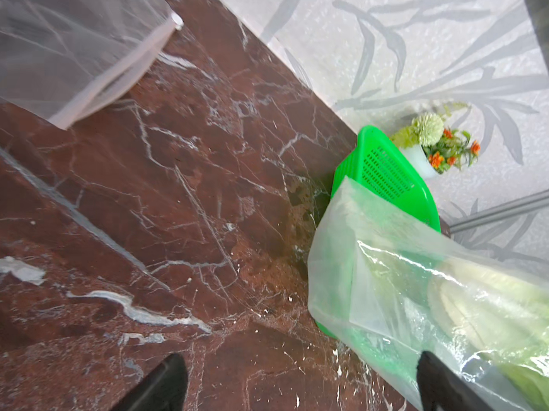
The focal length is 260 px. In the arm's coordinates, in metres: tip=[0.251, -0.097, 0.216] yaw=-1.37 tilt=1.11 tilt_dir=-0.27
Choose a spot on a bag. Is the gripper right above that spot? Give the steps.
Bag: pixel (53, 51)
Going straight down, the gripper lands at: (147, 360)
Offset right in the image: about -0.142 m
Offset up in the image: about 0.243 m
Image right, in the arm's axes = (cos(yaw), sin(yaw)) = (cos(-1.37), sin(-1.37)) = (0.199, -0.980)
Image up, in the arm's axes = (-sin(yaw), cos(yaw)) = (0.980, 0.199)
Move = offset right * image right + offset up * image up = -0.142 * (0.199, -0.980) + 0.243 * (0.980, 0.199) = (0.210, 0.188) m
Target = tip + move = (0.251, -0.097) + (0.210, 0.188) = (0.461, 0.091) m
Distance to move = sqrt(0.210^2 + 0.188^2) = 0.282 m
Lined up (within 0.02 m)? 0.282 >= 0.02, so no
